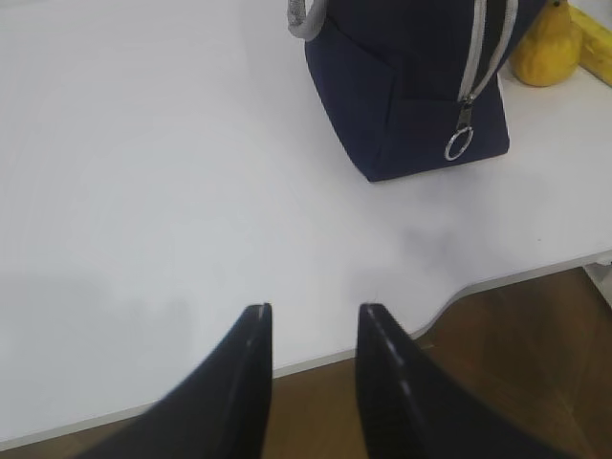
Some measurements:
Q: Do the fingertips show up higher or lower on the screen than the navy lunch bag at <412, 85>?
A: lower
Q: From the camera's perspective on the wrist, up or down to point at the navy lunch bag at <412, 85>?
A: up
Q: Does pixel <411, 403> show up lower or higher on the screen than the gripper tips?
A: lower
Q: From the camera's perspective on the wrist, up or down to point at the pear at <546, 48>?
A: up
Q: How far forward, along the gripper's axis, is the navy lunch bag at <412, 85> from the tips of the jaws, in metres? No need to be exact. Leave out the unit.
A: 0.25
